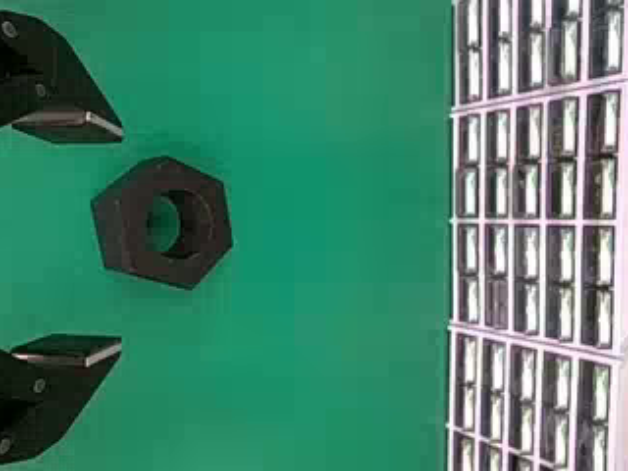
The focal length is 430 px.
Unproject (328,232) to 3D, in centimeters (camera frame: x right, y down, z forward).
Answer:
(1.6, -0.3, 48.1)

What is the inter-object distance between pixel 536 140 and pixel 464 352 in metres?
0.326

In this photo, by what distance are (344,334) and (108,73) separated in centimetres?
36.0

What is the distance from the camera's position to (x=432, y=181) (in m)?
0.629

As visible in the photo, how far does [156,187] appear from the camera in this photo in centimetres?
28.6

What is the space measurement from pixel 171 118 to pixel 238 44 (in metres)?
0.103

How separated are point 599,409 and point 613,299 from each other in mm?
139

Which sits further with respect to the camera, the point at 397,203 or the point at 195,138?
the point at 397,203

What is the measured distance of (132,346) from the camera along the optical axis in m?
0.332

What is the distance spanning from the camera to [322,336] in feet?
1.570

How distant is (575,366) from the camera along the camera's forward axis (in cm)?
54.6

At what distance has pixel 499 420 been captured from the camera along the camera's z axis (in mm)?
619

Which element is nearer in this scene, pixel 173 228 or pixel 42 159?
pixel 42 159

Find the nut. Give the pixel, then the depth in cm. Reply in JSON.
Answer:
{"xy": [122, 228], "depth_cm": 27.2}

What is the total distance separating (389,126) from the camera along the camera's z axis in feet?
1.813

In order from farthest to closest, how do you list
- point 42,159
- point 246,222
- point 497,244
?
point 497,244, point 246,222, point 42,159

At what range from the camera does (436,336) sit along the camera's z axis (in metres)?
0.651

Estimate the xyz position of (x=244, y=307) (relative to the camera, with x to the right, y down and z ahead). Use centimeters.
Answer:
(-6.7, 6.9, 40.4)
